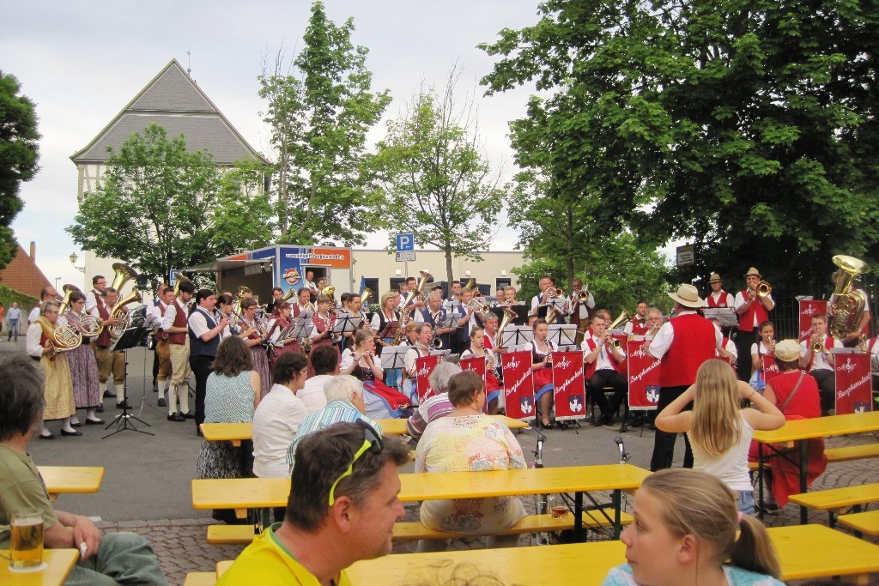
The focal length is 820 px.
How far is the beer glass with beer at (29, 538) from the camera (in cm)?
324.6
